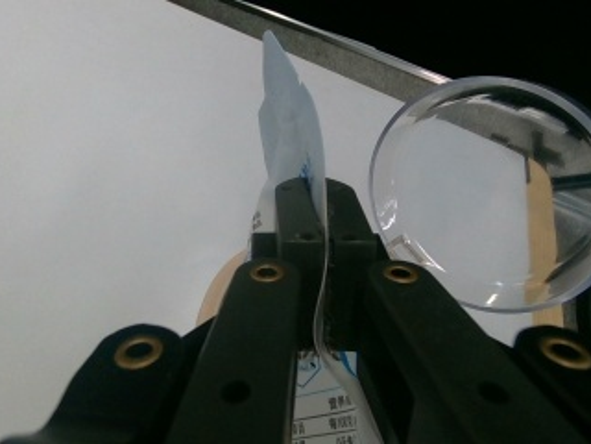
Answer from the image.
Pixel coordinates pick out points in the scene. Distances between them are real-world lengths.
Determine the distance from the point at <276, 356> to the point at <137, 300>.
around 19.8 centimetres
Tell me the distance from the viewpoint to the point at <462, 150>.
around 37.5 centimetres
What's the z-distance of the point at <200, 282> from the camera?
around 24.7 centimetres
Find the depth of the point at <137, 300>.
around 23.2 centimetres
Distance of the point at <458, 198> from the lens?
around 34.4 centimetres
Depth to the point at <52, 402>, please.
around 19.7 centimetres
